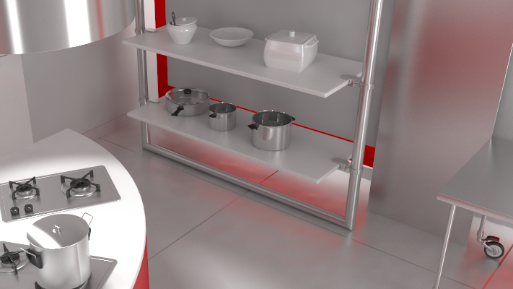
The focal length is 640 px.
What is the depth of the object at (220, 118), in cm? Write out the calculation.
Edges: (222, 102), (222, 131)
True span ≈ 18.3 cm
Span in the image = 131 - 102 = 29 px
Distance = focal length * true span / span in the image = 640 * 18.3 / 29 = 403.9 cm
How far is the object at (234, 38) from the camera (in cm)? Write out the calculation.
Edges: (209, 35), (253, 35)
True span ≈ 26.9 cm
Span in the image = 253 - 209 = 44 px
Distance = focal length * true span / span in the image = 640 * 26.9 / 44 = 391.3 cm
